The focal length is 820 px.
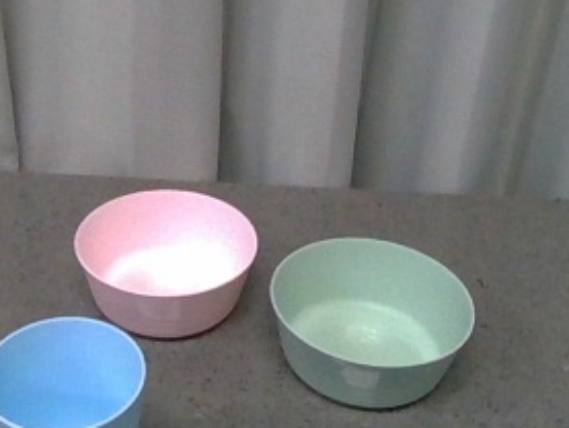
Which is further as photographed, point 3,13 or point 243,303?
point 3,13

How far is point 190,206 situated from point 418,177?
234 mm

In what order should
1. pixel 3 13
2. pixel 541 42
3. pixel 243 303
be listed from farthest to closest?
pixel 541 42, pixel 3 13, pixel 243 303

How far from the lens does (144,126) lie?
0.663 m

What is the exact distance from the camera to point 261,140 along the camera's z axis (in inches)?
27.63

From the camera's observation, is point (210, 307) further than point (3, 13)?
No

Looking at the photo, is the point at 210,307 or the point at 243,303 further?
the point at 243,303

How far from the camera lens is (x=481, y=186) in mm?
738

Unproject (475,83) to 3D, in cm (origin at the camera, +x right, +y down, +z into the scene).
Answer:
(14.7, -10.3, 66.5)

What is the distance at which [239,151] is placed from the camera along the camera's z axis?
2.340ft

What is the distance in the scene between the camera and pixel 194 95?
656 millimetres

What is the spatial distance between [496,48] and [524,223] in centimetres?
13.9

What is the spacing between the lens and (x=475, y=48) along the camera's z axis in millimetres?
651

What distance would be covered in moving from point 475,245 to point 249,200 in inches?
6.96

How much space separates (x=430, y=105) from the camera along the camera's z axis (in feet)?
2.287

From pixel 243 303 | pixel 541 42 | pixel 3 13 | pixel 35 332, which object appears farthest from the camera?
pixel 541 42

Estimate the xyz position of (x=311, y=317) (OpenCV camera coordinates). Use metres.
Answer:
(0.016, 0.067, 0.541)

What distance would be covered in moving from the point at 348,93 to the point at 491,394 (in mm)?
262

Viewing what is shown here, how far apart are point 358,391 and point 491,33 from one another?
31.1cm

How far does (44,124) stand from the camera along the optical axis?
2.223 feet

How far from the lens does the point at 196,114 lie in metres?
0.667

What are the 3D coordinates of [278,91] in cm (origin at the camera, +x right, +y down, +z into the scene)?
(-0.6, -10.0, 67.0)

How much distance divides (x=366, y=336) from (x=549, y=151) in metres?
0.299
